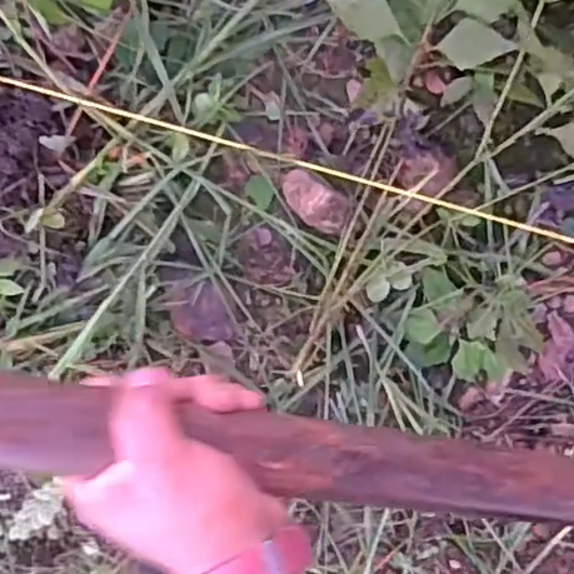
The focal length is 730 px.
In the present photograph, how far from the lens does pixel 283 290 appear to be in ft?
2.747

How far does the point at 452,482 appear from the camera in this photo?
1.311 ft

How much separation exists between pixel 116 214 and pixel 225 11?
24.1 cm

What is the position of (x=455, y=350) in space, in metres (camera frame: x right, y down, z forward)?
(0.197, 0.074, 0.837)

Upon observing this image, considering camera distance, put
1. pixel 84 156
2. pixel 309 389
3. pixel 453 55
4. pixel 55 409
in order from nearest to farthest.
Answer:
pixel 55 409 < pixel 453 55 < pixel 84 156 < pixel 309 389

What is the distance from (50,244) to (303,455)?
0.513 m

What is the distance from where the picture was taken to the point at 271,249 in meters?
0.839

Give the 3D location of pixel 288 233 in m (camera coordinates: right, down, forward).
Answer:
(0.002, -0.059, 0.807)

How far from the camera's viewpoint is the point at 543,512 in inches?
16.61

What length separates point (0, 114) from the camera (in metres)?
0.747

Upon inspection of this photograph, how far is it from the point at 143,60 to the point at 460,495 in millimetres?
546

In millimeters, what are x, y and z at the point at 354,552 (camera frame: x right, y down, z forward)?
(88, 348, 936)

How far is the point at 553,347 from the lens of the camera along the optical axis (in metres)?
0.841

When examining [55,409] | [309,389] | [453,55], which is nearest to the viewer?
[55,409]

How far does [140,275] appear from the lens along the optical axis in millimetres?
776

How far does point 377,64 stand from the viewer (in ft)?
2.350

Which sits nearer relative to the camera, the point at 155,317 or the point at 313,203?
the point at 313,203

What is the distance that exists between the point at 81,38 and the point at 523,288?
54.6cm

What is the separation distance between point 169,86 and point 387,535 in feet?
2.002

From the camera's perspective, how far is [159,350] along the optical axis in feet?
2.822

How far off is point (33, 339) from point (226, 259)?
0.766 feet

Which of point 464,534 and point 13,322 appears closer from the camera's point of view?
point 13,322
